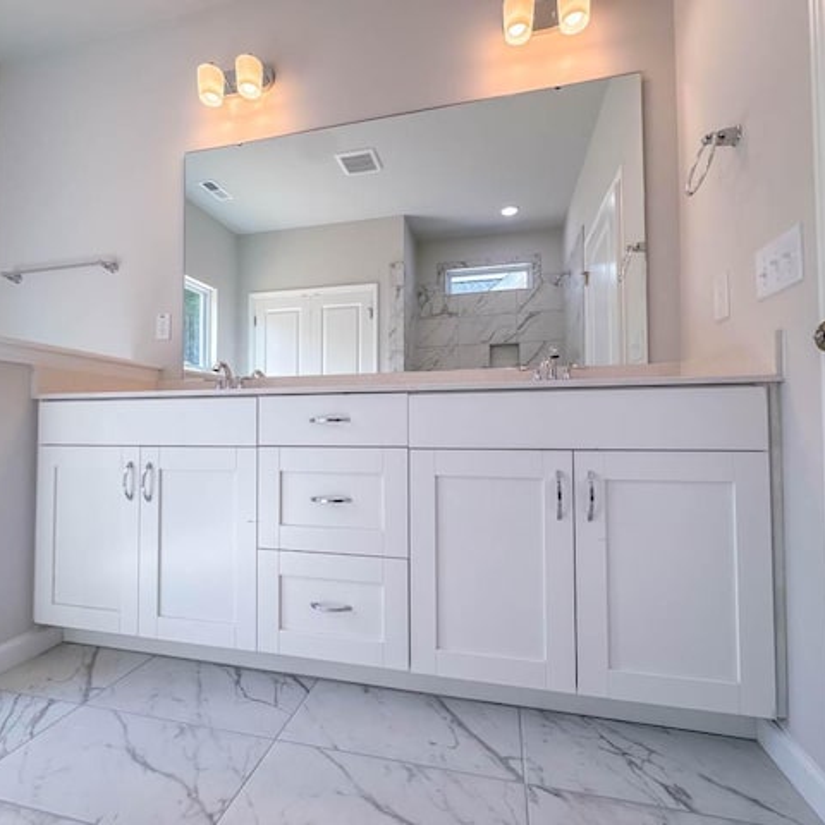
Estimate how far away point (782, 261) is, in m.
1.022
